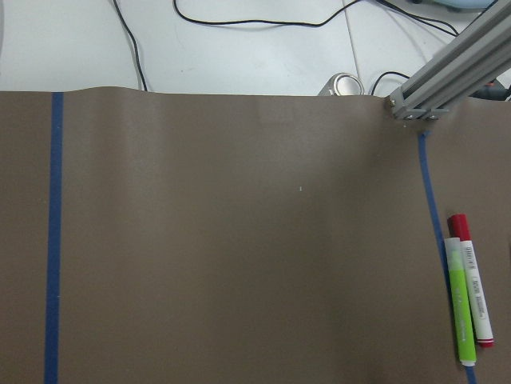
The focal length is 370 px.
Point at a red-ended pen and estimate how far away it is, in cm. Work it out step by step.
Pixel: (458, 222)
Edge pixels: (456, 214), (487, 346)
Apparent span = sqrt((487 - 456)^2 + (346 - 214)^2) = 136 px
Actual span: about 14.4 cm
Depth = focal length * actual span / apparent span = 370 * 14.4 / 136 = 39.2 cm
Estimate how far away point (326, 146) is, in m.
0.42
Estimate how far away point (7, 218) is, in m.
0.32
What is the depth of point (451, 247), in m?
0.42
